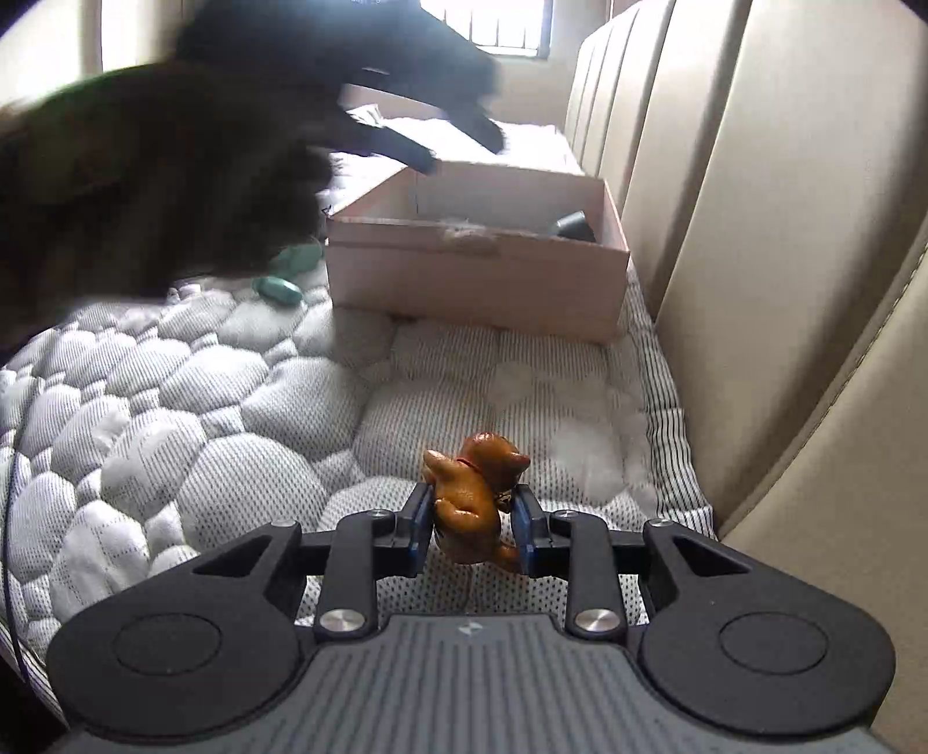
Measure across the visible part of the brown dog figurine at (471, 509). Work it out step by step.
Physical span ≈ 4.1 cm
Edges: (466, 564), (479, 433)
Span in pixels = √((479 − 466)² + (564 − 433)²) = 132 px
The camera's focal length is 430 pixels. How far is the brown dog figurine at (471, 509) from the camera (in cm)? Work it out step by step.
Distance from the camera = focal length × physical span / span in pixels = 430 × 4.1 / 132 = 13.4 cm
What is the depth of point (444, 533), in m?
0.120
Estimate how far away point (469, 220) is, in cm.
43.1
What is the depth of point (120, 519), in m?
0.154
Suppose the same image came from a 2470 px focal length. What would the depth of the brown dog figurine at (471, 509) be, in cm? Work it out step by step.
Distance from the camera = focal length × physical span / span in pixels = 2470 × 4.1 / 132 = 76.7 cm
